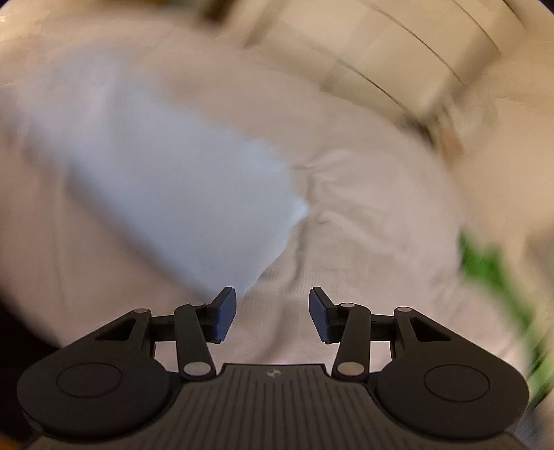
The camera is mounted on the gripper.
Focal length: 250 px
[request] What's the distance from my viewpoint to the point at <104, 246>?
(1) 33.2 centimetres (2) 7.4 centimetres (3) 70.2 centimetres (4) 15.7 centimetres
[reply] (4)
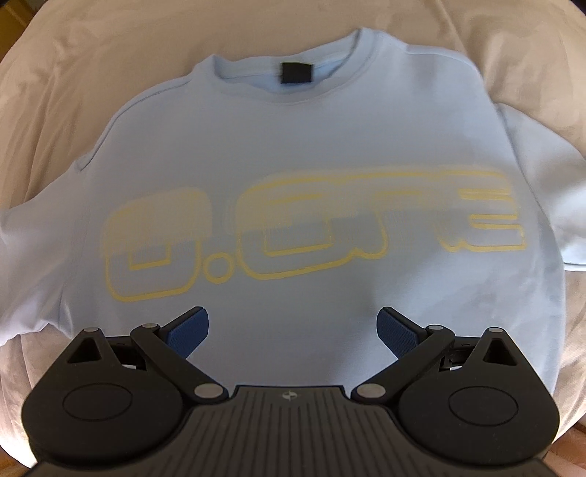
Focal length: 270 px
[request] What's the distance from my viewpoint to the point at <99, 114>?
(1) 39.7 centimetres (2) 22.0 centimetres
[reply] (2)
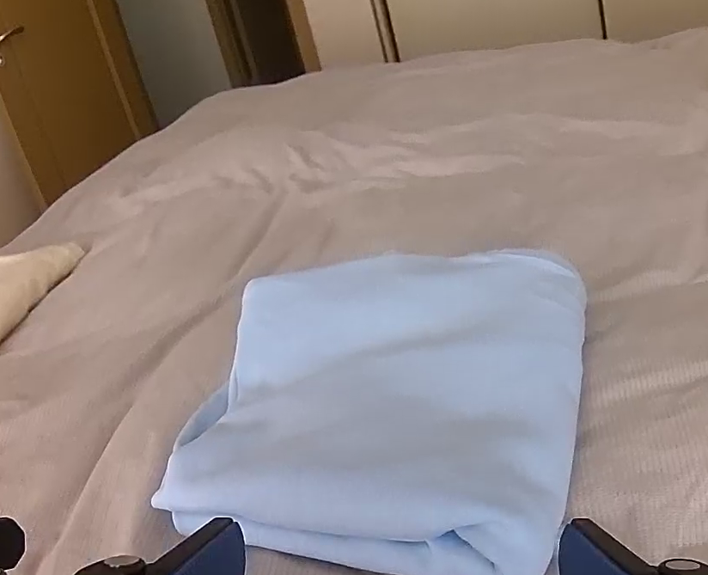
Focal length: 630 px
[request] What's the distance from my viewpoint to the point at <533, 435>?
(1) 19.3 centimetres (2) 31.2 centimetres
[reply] (2)
